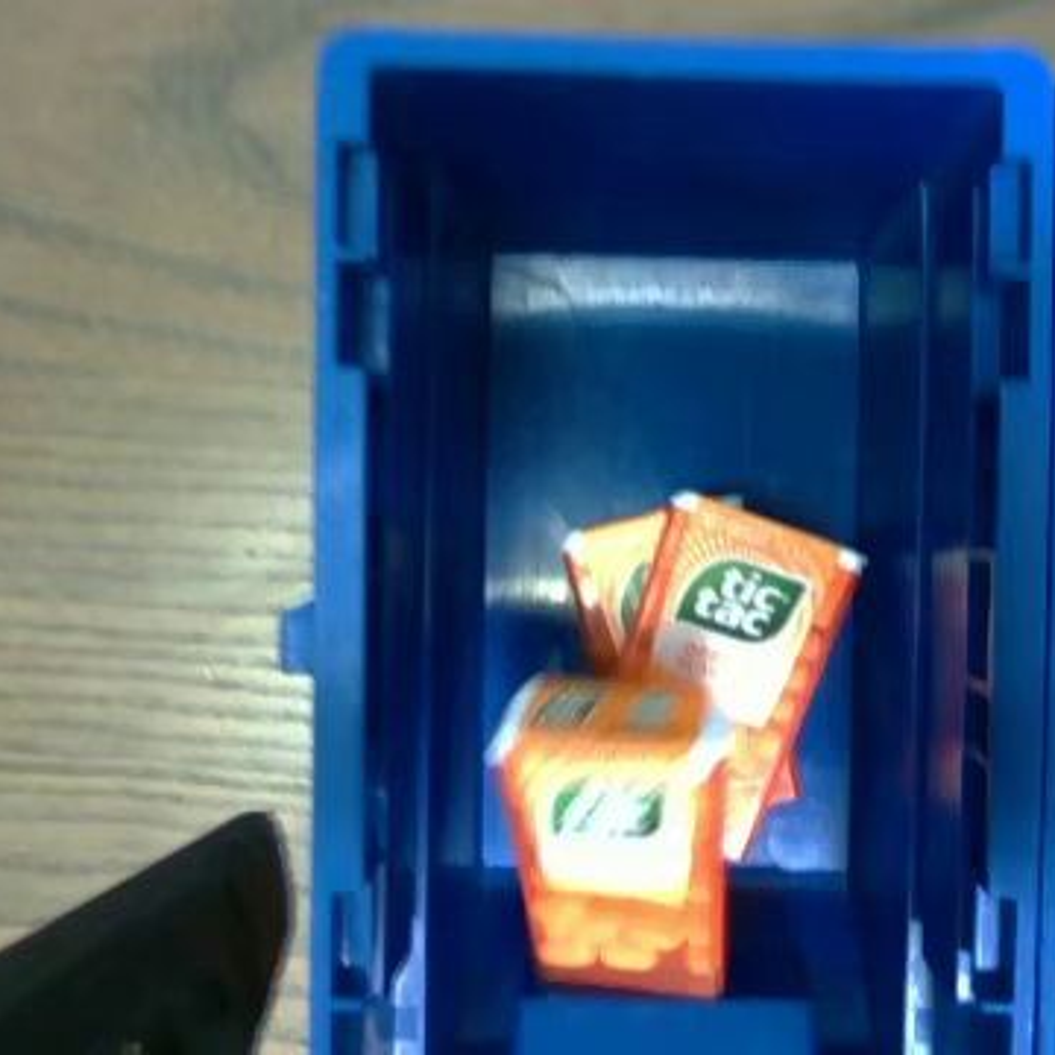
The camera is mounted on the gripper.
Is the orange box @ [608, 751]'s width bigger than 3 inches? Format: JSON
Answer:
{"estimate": false}
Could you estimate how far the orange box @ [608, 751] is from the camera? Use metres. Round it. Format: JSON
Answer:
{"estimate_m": 0.16}
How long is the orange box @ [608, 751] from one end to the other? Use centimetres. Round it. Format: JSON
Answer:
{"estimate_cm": 6}
